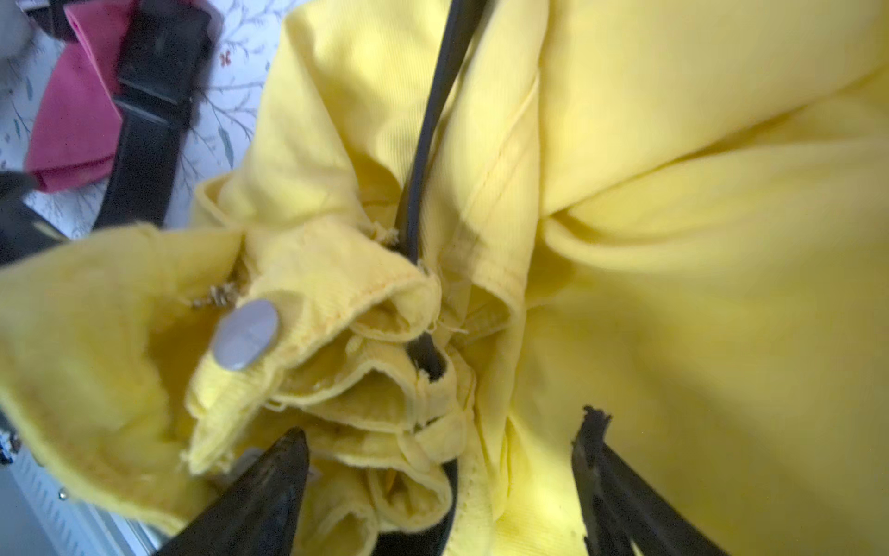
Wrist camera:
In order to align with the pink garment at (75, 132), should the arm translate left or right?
left

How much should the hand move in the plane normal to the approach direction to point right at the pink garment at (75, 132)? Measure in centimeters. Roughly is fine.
left 30, then up 7

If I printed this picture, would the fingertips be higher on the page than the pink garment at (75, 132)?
no

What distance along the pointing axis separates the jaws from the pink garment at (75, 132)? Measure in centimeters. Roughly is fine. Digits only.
21

